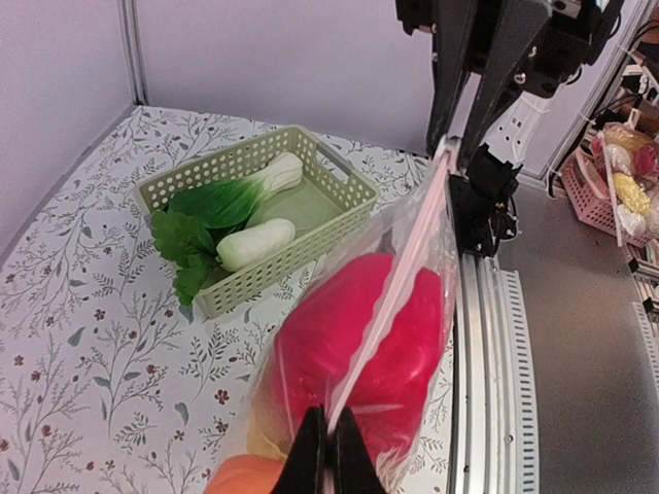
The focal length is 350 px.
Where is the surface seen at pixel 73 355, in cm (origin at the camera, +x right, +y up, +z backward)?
(-32.3, -14.5, -35.3)

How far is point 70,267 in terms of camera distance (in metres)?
0.43

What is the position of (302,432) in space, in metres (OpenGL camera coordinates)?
(-0.006, -0.046, -0.077)

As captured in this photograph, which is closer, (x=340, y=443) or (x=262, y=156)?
(x=340, y=443)

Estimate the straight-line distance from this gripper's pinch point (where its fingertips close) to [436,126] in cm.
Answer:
11.0

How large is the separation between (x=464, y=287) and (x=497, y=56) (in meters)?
0.44

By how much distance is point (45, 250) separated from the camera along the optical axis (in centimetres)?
43.7

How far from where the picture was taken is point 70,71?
1.633ft

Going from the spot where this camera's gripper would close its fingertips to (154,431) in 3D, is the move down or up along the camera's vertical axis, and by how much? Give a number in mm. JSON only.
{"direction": "down", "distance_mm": 160}

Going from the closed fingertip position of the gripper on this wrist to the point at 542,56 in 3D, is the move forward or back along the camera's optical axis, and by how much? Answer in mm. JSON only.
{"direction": "forward", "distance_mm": 42}

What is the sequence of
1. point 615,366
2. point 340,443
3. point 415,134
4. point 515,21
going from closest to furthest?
point 340,443 → point 515,21 → point 615,366 → point 415,134

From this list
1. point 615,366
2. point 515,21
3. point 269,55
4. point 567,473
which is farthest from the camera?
point 269,55

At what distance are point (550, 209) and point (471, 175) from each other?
0.31 m

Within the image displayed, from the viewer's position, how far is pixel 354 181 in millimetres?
501

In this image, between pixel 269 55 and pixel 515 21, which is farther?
pixel 269 55

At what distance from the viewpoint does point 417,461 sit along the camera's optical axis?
34.0 cm

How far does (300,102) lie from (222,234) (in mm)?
401

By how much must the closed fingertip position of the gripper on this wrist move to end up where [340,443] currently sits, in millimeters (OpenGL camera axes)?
(3, 5, 21)

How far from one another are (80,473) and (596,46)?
1.837ft

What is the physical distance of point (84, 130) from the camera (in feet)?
1.96

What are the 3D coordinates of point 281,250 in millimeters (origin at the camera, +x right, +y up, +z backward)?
(-53, -10, -417)

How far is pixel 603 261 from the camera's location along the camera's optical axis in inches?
23.36

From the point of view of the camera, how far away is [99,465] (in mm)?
280

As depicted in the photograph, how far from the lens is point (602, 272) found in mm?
573

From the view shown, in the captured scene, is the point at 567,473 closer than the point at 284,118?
Yes

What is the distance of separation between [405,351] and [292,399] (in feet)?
0.14

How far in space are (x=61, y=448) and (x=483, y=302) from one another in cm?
60.5
